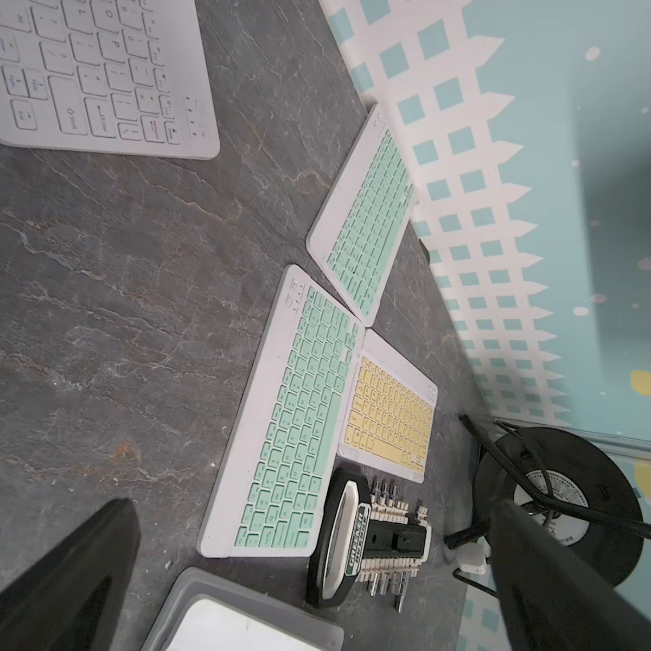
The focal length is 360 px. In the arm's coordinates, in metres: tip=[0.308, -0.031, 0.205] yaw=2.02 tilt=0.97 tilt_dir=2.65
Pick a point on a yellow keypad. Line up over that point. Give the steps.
Yellow keypad: at (390, 416)
Spot straight below the gripper: (67, 417)
Gap right in the picture: about 0.382 m
Gap up in the picture: about -0.062 m
Picture right, in the arm's axes = (cos(yaw), sin(yaw)) = (cos(2.02), sin(2.02)) = (-0.434, 0.901)
Picture up, in the arm's axes = (-sin(yaw), cos(yaw)) = (-0.901, -0.434)
Move = gap right * picture right + gap up * picture up = 0.382 * (-0.434, 0.901) + (-0.062) * (-0.901, -0.434) = (-0.110, 0.371) m
New position = tip + move = (0.308, -0.031) + (-0.110, 0.371) = (0.198, 0.340) m
Distance to move = sqrt((-0.110)^2 + 0.371^2) = 0.387 m
Lined up before moving (within 0.02 m)? 0.387 >= 0.02, so no
